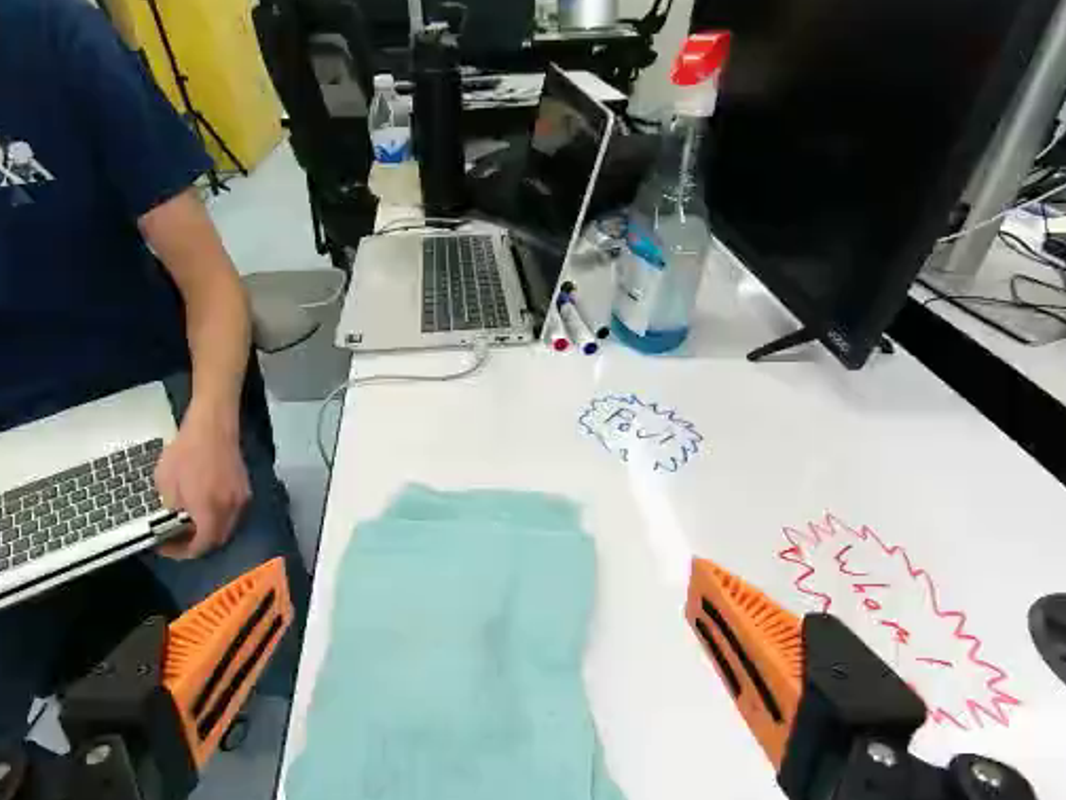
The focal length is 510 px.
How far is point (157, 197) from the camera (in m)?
0.54
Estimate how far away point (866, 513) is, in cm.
38.6
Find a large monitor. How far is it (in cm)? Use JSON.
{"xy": [883, 123], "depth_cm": 38.9}
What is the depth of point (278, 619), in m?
0.18
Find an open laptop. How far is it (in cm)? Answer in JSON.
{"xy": [443, 288], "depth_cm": 64.5}
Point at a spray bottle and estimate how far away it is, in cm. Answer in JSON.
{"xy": [663, 271], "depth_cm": 48.7}
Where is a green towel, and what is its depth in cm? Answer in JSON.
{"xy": [449, 705], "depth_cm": 27.5}
